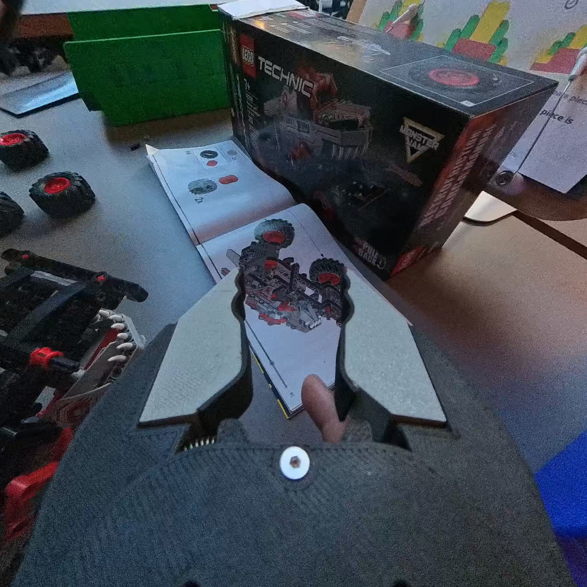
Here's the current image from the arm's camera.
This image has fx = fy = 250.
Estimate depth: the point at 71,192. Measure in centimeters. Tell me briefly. I'd say 27.4 cm.
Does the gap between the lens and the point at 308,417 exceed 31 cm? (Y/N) N
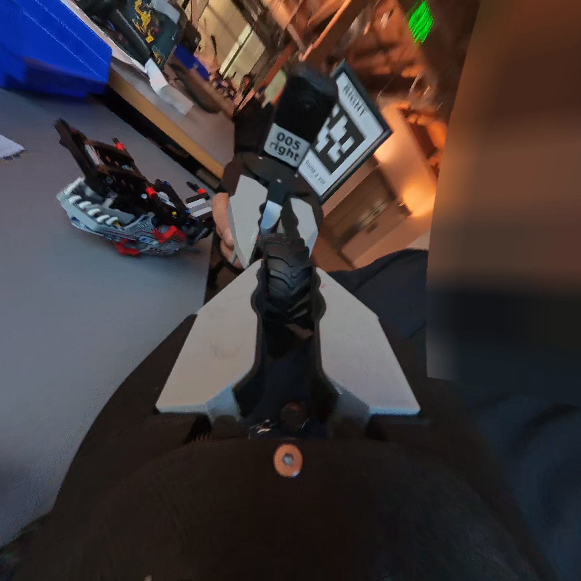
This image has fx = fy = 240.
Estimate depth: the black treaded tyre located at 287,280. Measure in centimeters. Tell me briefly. I'd say 12.8 cm.
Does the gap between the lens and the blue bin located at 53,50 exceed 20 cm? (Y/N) Y
